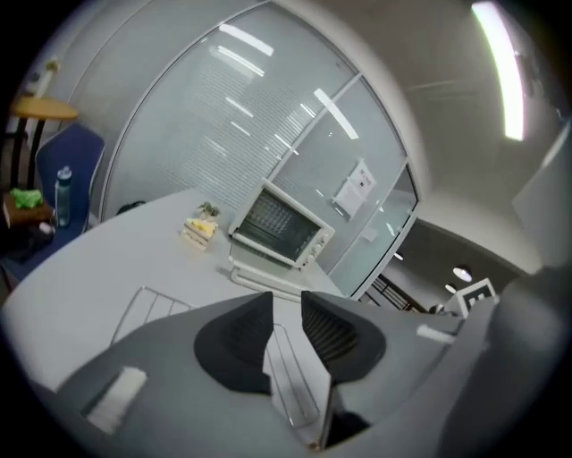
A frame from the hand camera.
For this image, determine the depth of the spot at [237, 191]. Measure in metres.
The camera is 0.844 m from the spot at [237, 191].
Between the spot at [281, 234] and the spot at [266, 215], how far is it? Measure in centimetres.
About 16.0 cm apart.
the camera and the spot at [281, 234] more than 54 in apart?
No
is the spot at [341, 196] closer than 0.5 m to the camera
No
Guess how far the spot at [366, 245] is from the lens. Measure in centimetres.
It's roughly 172.5 cm from the lens.
